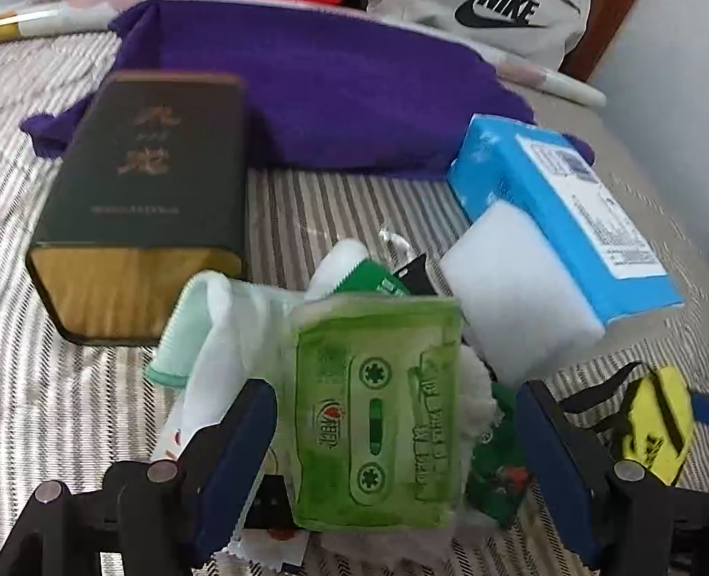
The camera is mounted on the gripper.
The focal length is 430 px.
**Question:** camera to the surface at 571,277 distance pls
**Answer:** 18.2cm

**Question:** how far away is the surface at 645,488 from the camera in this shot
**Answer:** 5.9cm

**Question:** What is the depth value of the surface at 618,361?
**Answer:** 23.1cm

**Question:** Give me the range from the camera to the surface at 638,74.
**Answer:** 55.3cm

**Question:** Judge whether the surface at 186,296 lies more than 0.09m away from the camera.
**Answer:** yep

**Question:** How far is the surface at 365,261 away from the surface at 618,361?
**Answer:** 18.3cm

